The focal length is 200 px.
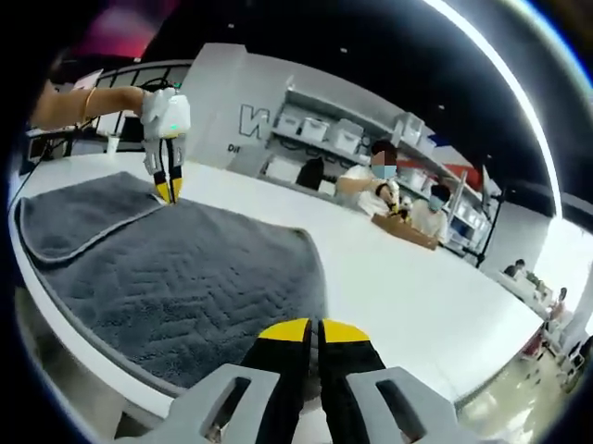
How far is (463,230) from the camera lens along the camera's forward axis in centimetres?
333.3

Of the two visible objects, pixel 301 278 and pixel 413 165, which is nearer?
pixel 301 278

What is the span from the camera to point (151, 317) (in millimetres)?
95

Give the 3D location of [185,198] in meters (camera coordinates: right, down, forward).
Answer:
(-0.268, -0.072, 0.371)

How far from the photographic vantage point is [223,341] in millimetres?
110

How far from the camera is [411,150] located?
2503mm

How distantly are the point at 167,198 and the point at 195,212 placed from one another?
0.07 metres

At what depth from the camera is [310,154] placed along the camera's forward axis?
2628mm

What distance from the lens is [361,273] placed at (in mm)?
318

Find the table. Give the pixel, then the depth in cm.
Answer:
(408,287), 32.1 cm

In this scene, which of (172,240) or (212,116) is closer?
(172,240)

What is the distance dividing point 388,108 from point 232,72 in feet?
8.52

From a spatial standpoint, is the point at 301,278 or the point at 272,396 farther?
the point at 301,278

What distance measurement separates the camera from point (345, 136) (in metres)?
2.20

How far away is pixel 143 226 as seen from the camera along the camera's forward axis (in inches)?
7.74

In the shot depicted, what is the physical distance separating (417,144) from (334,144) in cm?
146.7

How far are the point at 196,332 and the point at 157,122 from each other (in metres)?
0.25

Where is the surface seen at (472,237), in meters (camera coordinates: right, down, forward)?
(3.696, 0.147, 3.237)
